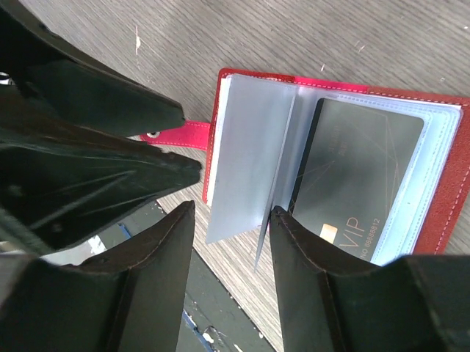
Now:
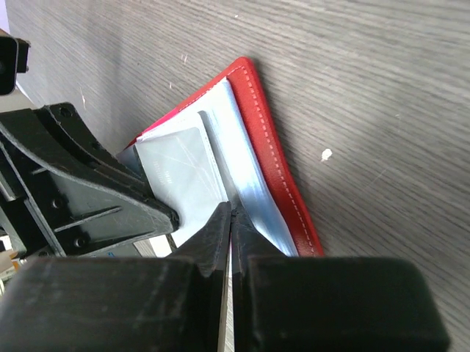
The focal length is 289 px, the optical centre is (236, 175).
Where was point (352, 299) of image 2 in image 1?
on the gripper
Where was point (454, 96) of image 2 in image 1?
out of view
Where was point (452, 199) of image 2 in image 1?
out of view
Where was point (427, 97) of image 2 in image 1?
out of view
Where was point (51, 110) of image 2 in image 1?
moved
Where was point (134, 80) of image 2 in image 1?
[255, 45]
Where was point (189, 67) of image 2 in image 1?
[365, 58]
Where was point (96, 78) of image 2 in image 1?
[177, 23]
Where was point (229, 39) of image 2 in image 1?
[444, 48]
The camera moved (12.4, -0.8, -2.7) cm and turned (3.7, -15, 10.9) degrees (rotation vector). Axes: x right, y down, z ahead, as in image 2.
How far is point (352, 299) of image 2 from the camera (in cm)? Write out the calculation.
In image 1: it moves with the camera, so can't triangulate
Depth by eye ≈ 3.2 cm
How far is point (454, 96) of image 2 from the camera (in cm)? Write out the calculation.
In image 1: out of view, so can't triangulate
Depth by eye ≈ 8.4 cm
